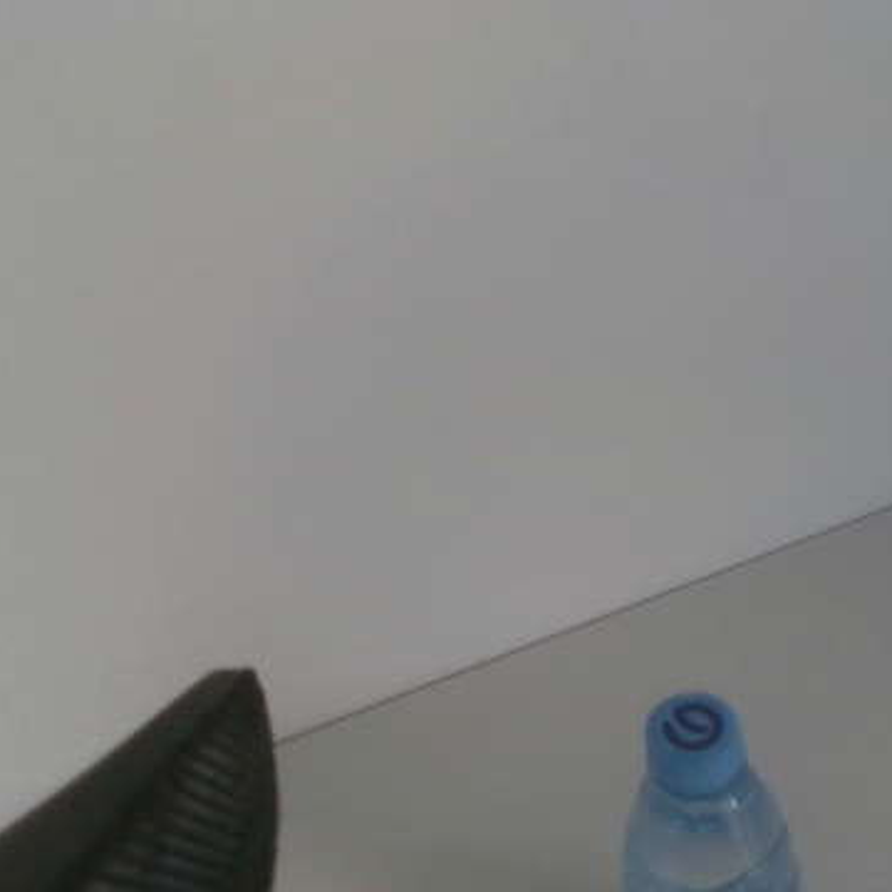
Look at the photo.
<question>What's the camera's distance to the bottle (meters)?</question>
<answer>0.371 m.</answer>
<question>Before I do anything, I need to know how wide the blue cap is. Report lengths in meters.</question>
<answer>0.030 m.</answer>
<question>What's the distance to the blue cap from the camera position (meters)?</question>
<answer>0.357 m.</answer>
